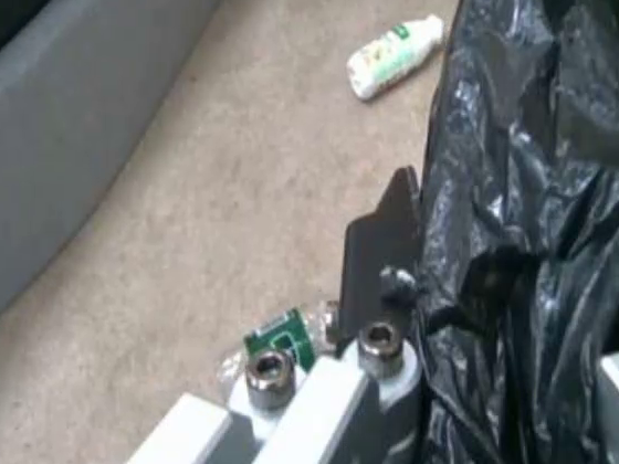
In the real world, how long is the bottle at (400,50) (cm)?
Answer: 14.1 cm
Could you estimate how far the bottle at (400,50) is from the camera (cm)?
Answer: 70.8 cm
